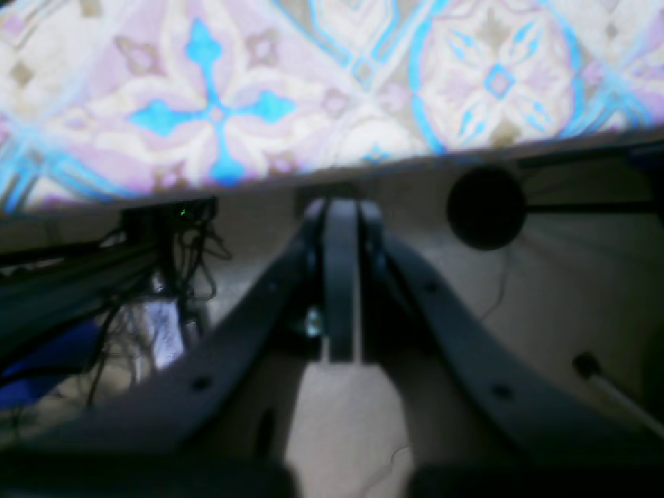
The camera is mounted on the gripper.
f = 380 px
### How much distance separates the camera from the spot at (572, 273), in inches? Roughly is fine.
Close to 40in.

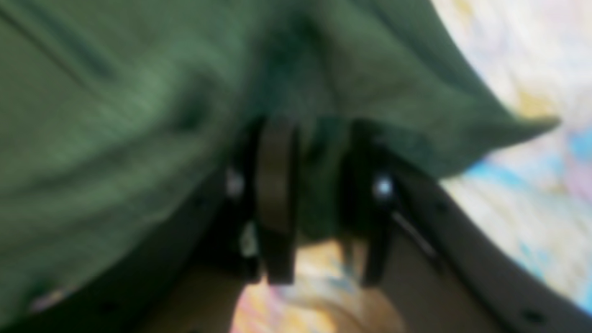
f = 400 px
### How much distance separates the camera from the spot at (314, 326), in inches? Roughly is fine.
Close to 6in.

